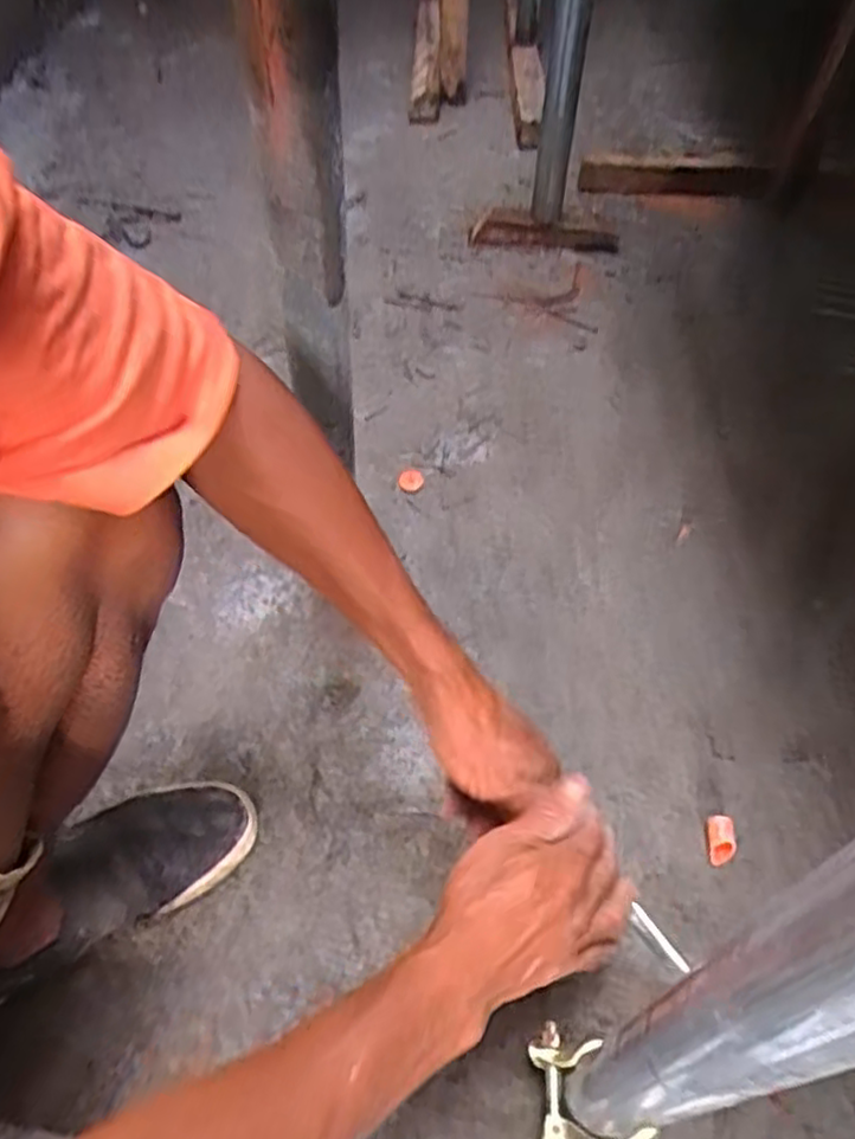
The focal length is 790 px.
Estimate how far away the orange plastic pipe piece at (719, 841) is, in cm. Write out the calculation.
Edge pixels: (719, 814), (722, 866)
Real span ≈ 4.3 cm
Span in pixels = √((722 − 719)² + (866 − 814)²) = 52 px
Depth = focal length × real span / span in pixels = 790 × 4.3 / 52 = 65.3 cm
